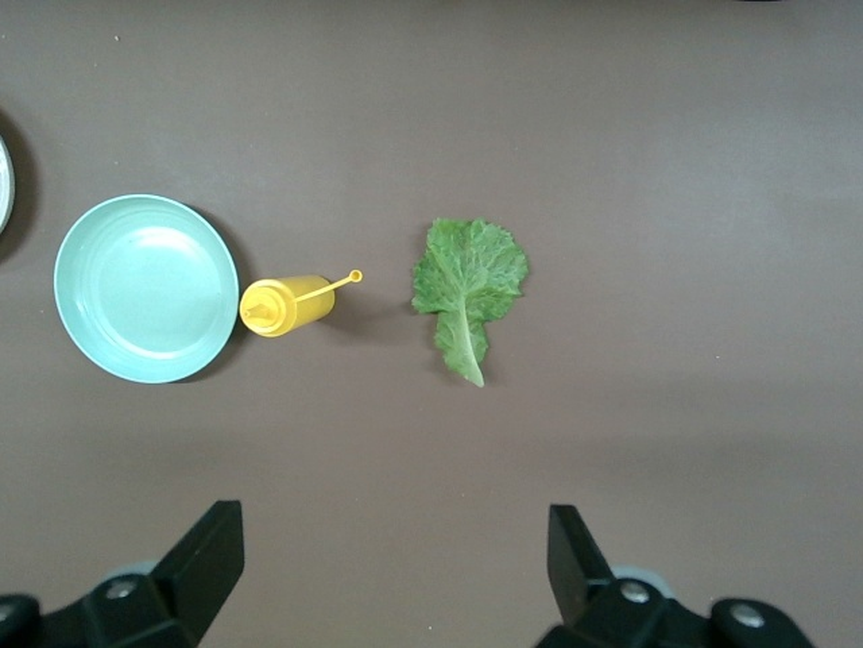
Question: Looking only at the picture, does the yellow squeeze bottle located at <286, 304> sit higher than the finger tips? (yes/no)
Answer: Yes.

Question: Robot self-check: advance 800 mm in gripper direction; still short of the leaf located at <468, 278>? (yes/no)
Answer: No

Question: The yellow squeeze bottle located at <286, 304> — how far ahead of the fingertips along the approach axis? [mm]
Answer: 261 mm or so.

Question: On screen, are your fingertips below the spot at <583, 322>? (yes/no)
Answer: Yes.

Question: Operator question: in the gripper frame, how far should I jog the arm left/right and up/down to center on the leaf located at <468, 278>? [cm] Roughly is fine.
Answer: You'd move 5 cm right and 6 cm up.

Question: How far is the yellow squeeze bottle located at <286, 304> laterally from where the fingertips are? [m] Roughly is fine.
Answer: Around 0.11 m left.

